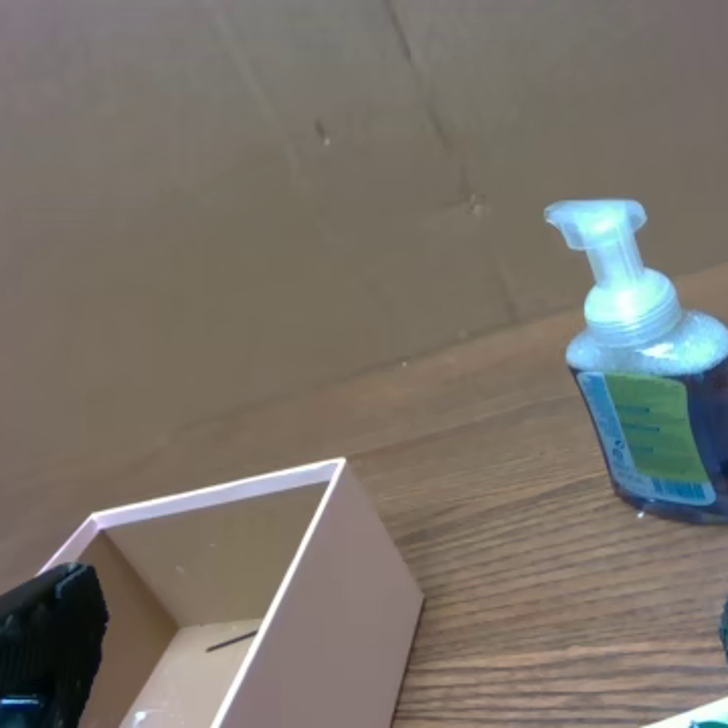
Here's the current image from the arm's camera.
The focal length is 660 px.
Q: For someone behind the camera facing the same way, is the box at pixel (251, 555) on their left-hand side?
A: yes
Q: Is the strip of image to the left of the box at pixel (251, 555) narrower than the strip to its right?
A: yes
